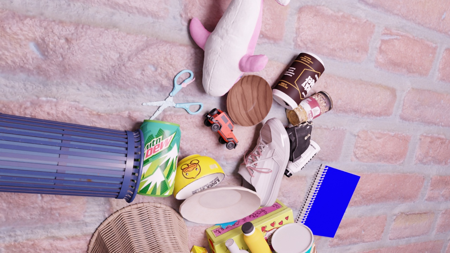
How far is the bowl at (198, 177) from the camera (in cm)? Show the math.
Endpoints: (175, 176), (224, 176)
Actual span ≈ 10.8 cm
Span in pixels = 224 - 175 = 49 px
Focal length ≈ 320 px
Depth = focal length × actual span / span in pixels = 320 × 10.8 / 49 = 70.5 cm
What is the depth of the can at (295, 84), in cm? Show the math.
Endpoints: (315, 54), (280, 104)
Actual span ≈ 14.5 cm
Span in pixels = √((315 - 280)² + (104 - 54)²) = 61 px
Depth = focal length × actual span / span in pixels = 320 × 14.5 / 61 = 76.1 cm
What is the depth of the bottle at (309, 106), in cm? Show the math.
Endpoints: (288, 120), (330, 97)
Actual span ≈ 12.2 cm
Span in pixels = √((330 - 288)² + (120 - 97)²) = 48 px
Depth = focal length × actual span / span in pixels = 320 × 12.2 / 48 = 81.3 cm
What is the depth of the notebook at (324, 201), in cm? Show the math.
Endpoints: (341, 170), (313, 234)
Actual span ≈ 20.7 cm
Span in pixels = √((341 - 313)² + (234 - 170)²) = 70 px
Depth = focal length × actual span / span in pixels = 320 × 20.7 / 70 = 94.6 cm
